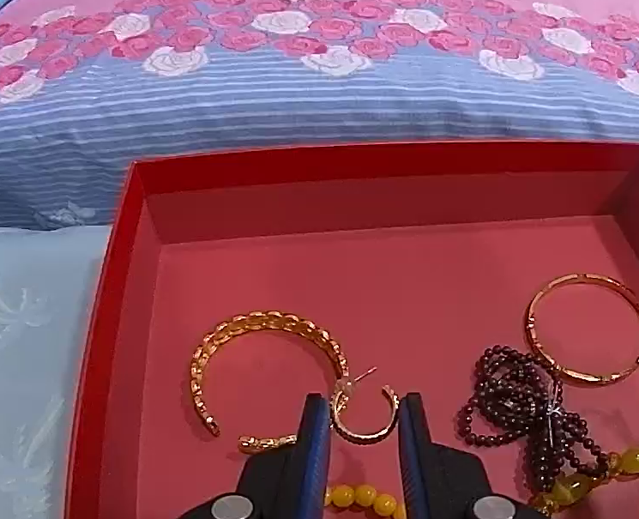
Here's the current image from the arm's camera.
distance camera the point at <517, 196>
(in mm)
I'd estimate 232mm.

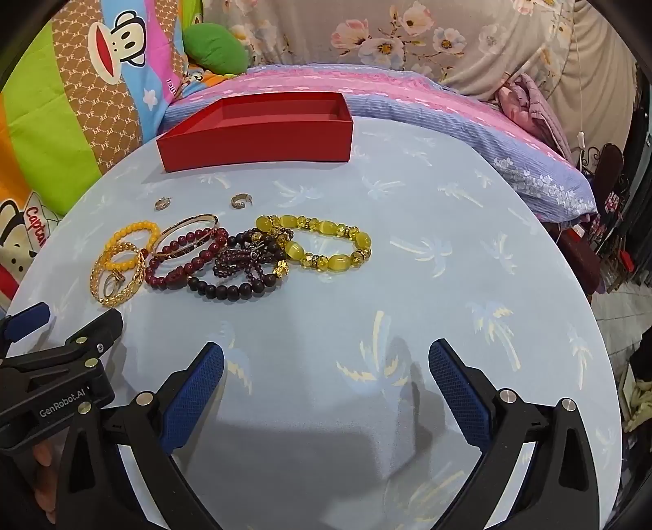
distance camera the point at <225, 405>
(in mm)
I'd estimate 107mm.

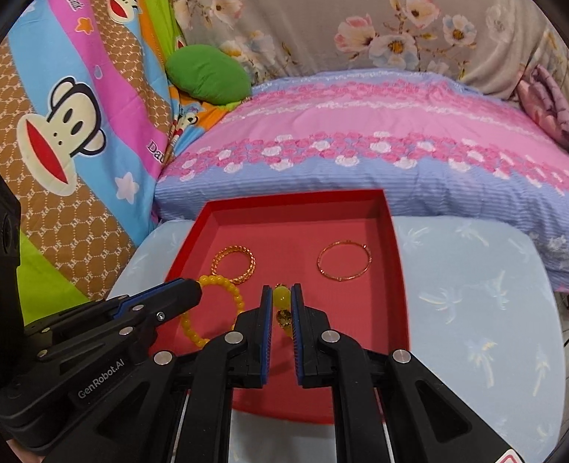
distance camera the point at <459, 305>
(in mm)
I'd estimate 177mm.

